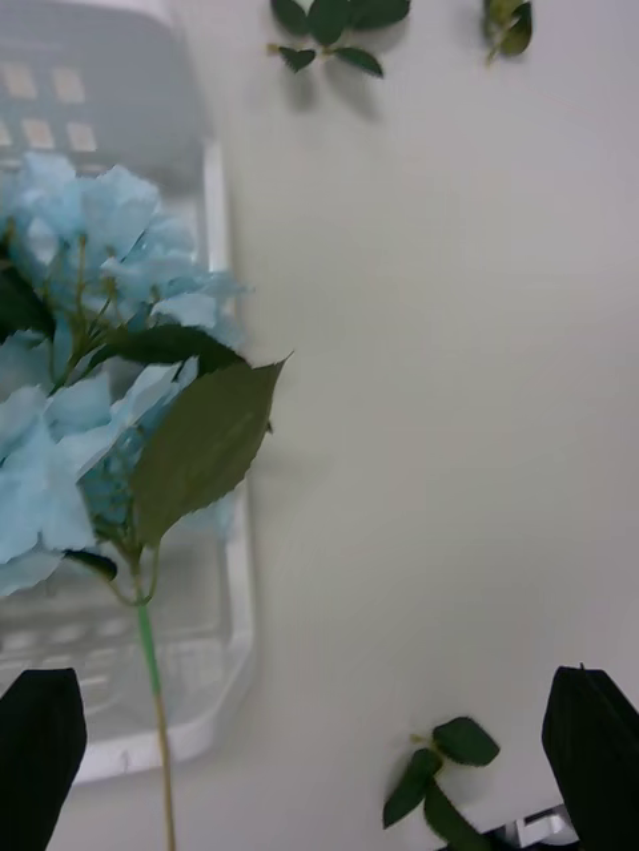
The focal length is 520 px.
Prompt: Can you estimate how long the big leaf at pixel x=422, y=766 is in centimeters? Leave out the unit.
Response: 5.7

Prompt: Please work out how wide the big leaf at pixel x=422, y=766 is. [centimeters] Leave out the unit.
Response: 1.9

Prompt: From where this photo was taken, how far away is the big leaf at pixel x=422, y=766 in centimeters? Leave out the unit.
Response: 35.6

